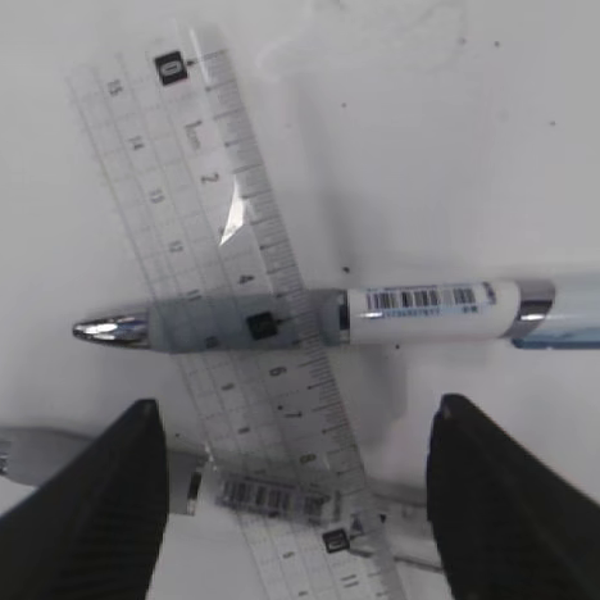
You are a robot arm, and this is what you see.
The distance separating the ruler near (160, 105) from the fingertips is 6.3 cm.
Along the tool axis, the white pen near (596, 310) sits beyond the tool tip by 1.1 cm.
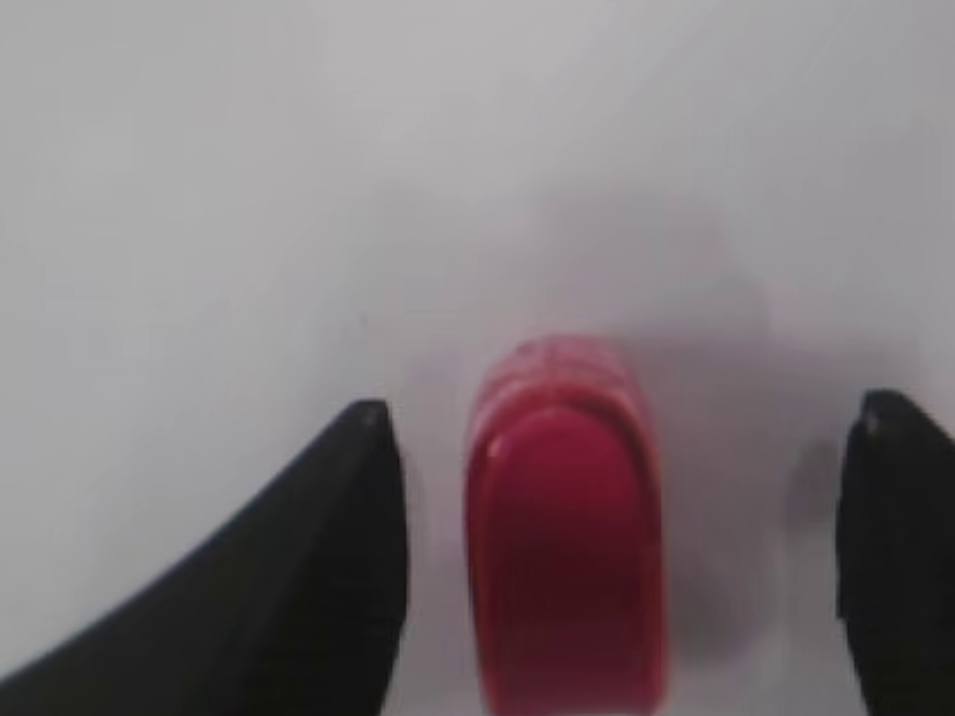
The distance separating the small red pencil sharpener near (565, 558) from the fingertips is 1.5 cm.
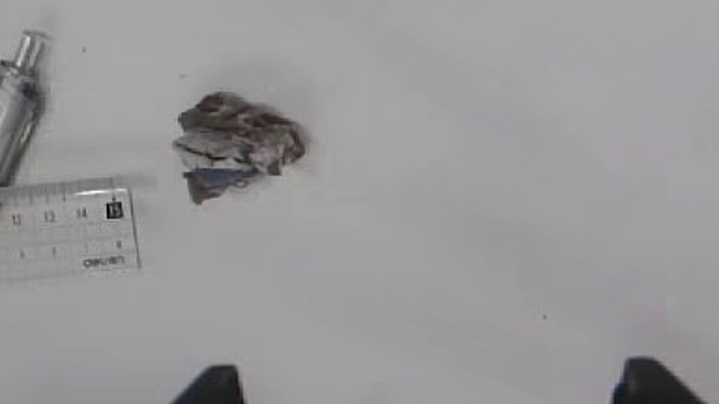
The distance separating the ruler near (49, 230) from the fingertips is 20.2 cm.
